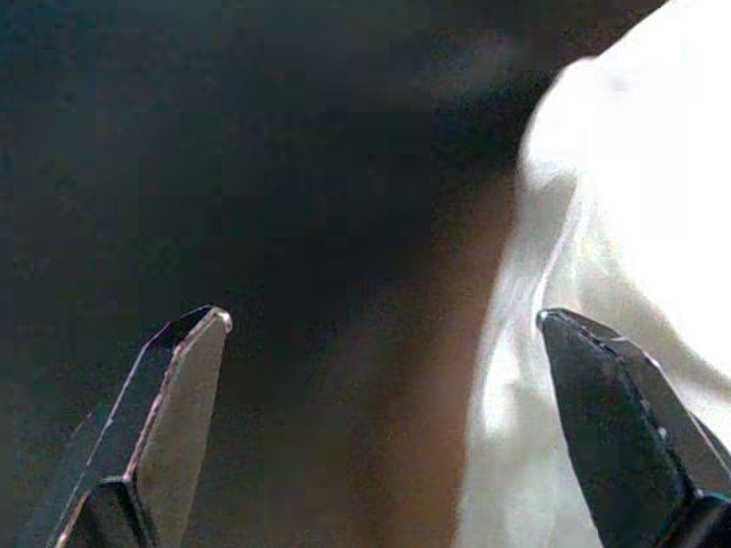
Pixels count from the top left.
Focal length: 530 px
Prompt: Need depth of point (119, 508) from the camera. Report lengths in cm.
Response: About 7 cm.

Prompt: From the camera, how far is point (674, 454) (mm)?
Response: Approximately 71 mm.

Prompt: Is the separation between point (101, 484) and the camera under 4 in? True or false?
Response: True

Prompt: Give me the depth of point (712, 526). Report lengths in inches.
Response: Maybe 3 in.

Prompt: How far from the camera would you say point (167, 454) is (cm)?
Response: About 8 cm from the camera.

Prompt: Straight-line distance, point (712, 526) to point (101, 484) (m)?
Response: Somewhere around 0.07 m.

